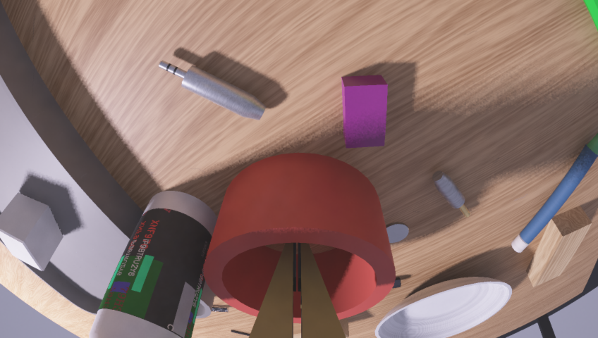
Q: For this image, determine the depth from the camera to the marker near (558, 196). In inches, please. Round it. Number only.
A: 6
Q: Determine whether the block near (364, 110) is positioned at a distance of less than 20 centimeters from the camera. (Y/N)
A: Y
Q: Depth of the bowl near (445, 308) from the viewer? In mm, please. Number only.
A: 251
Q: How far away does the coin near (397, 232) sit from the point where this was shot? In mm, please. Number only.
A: 175
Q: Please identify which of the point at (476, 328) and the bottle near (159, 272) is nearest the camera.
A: bottle near (159, 272)
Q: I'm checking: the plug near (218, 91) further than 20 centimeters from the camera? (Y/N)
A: N
